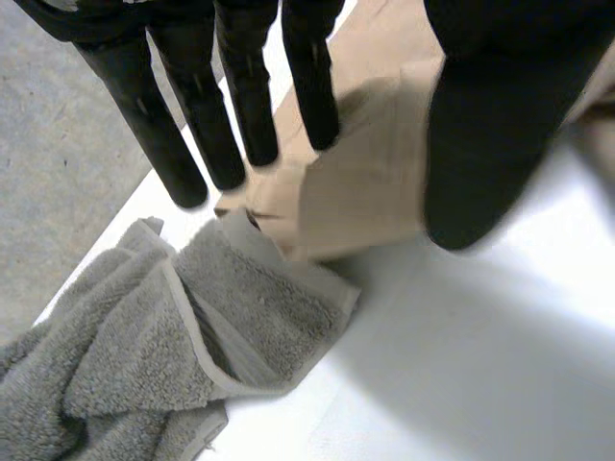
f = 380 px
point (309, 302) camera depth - 20.5 cm
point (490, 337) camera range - 14.6 cm
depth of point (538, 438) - 12.2 cm
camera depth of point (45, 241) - 55.7 cm
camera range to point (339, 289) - 19.4 cm
